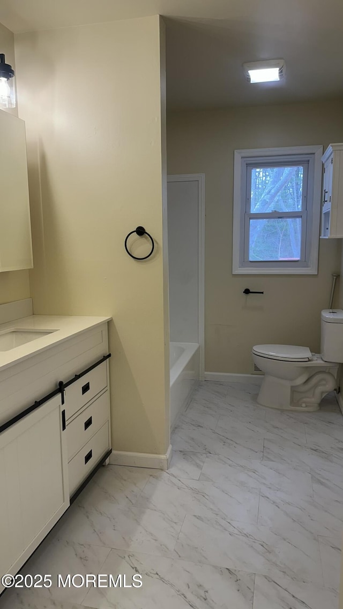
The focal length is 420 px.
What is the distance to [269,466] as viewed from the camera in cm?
250

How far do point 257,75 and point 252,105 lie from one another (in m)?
0.72

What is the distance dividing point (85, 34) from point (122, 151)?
25.1 inches

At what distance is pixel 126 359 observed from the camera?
2.43m

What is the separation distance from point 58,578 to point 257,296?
2.73m

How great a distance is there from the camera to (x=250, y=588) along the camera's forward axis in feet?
5.30

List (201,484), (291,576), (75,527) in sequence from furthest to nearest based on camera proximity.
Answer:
1. (201,484)
2. (75,527)
3. (291,576)

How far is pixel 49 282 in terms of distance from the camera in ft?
8.09

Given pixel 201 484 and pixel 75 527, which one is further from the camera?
pixel 201 484

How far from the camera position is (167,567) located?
1722mm

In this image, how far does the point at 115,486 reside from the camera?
2295 millimetres

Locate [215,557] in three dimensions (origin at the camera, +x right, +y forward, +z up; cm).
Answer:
(19, 177, -108)

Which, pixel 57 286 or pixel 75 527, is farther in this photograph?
pixel 57 286

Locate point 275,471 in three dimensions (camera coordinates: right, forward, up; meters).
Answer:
(0.61, 2.44, -0.99)

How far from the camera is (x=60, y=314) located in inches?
97.9

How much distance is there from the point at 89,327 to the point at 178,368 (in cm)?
133

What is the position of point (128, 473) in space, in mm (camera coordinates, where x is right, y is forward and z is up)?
(-252, 2428, -991)

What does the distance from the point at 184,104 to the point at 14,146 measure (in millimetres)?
1855

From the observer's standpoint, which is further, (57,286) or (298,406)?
(298,406)

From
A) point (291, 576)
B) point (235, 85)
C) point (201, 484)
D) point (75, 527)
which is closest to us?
point (291, 576)

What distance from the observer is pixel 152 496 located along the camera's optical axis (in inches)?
87.0

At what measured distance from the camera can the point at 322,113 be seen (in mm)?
3463

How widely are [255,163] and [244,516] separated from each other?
2.86 m
